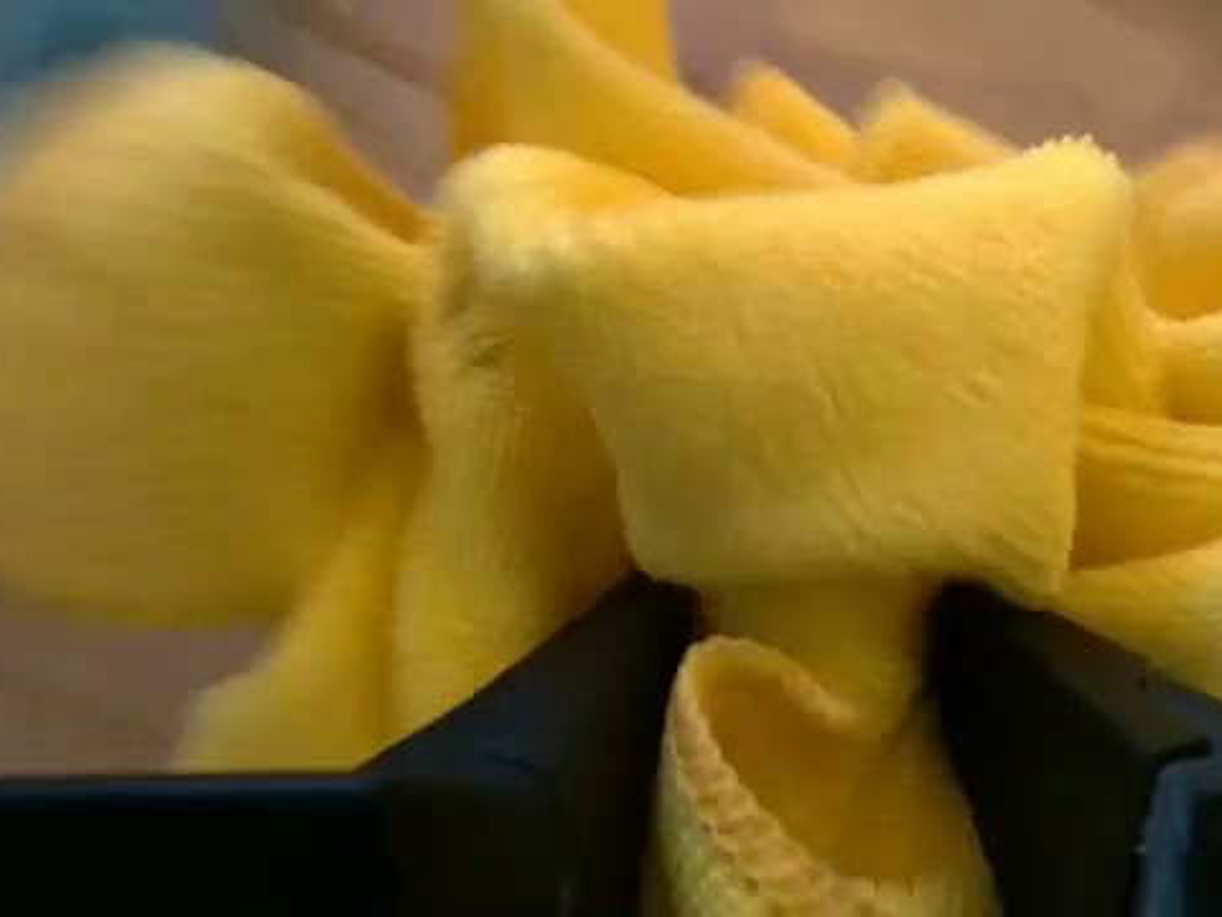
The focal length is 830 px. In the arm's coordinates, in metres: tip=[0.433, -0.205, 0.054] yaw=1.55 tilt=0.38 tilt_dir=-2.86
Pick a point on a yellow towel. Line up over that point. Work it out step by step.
Yellow towel: pixel (782, 355)
Where the gripper would land: (814, 602)
Error right in the picture: about -0.003 m
Error up in the picture: about 0.029 m
Picture right, in the arm's axes = (cos(yaw), sin(yaw)) = (cos(1.55), sin(1.55)) = (0.021, 1.000)
Picture up, in the arm's axes = (-sin(yaw), cos(yaw)) = (-1.000, 0.021)
Move = error right * picture right + error up * picture up = -0.003 * (0.021, 1.000) + 0.029 * (-1.000, 0.021) = (-0.029, -0.002) m
Target = tip + move = (0.433, -0.205) + (-0.029, -0.002) = (0.404, -0.207) m
Distance to move = sqrt((-0.029)^2 + (-0.002)^2) = 0.029 m
Lined up before the move (within 0.02 m)? 0.029 >= 0.02, so no
